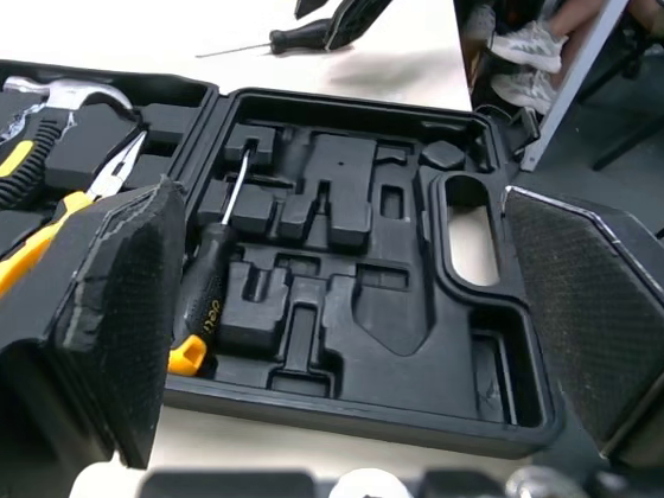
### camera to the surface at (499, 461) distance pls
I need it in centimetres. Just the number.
19.6

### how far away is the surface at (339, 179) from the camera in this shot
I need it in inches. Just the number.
11.2

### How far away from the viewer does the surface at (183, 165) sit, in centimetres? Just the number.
26.8

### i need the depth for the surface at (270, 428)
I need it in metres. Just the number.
0.205

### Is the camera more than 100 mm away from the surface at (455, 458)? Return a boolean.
True

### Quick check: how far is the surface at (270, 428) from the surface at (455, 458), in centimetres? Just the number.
8.0

